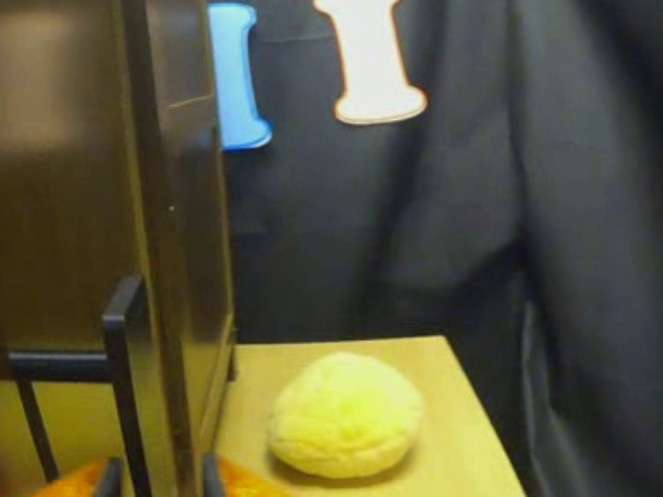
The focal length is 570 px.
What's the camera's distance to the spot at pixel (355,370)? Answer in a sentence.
In camera coordinates, the spot at pixel (355,370) has a depth of 0.37 m.
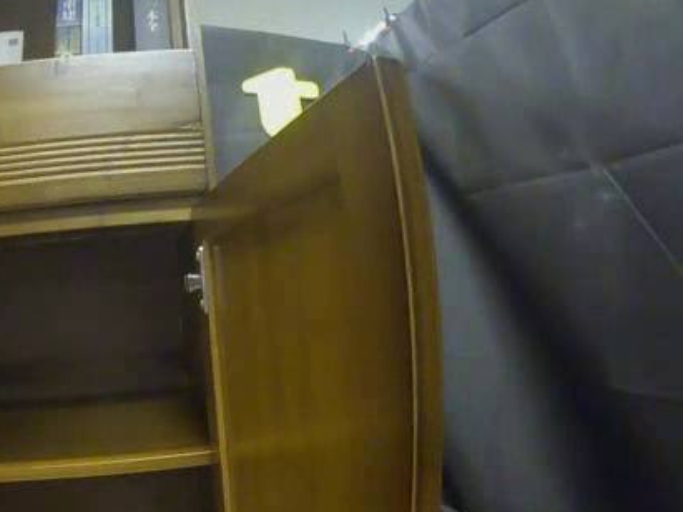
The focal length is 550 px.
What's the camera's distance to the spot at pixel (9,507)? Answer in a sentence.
In camera coordinates, the spot at pixel (9,507) has a depth of 0.57 m.
